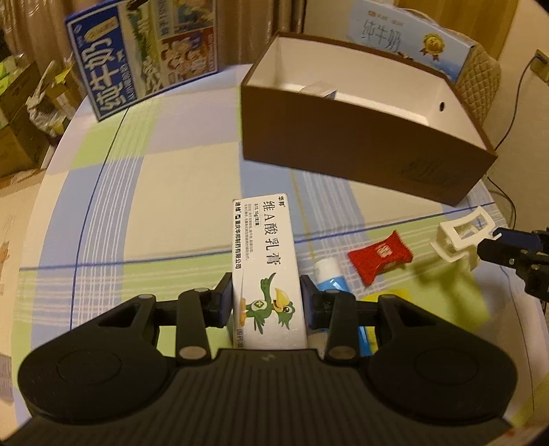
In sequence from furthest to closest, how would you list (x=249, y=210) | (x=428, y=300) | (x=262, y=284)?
(x=428, y=300) → (x=249, y=210) → (x=262, y=284)

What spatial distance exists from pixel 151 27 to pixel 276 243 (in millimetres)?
444

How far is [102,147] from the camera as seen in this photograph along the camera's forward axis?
0.360m

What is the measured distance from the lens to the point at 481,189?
0.355 meters

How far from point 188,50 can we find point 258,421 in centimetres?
54.7

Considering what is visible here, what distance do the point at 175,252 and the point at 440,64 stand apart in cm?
57.4

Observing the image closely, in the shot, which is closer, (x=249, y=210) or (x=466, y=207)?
(x=249, y=210)

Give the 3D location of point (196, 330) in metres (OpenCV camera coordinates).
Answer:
(-0.022, 0.035, 0.072)

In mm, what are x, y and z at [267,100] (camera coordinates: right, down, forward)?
(-1, -129, 261)

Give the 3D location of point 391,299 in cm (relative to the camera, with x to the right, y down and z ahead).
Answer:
(4.9, 3.2, 8.9)

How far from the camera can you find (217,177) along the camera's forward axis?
1.095 feet

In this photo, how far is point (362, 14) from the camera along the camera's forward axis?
0.402 metres

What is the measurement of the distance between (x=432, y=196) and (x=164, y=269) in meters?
0.375

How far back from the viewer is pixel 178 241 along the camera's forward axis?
280 millimetres

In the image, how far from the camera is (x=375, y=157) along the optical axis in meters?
0.295

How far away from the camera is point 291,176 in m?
0.340

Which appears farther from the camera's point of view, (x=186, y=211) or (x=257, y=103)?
(x=186, y=211)

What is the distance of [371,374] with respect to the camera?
0.163 feet

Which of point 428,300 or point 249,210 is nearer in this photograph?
point 249,210

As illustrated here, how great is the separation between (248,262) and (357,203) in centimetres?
22.2

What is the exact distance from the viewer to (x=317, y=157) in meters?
0.319

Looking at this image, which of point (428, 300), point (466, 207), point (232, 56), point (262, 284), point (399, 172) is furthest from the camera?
point (232, 56)
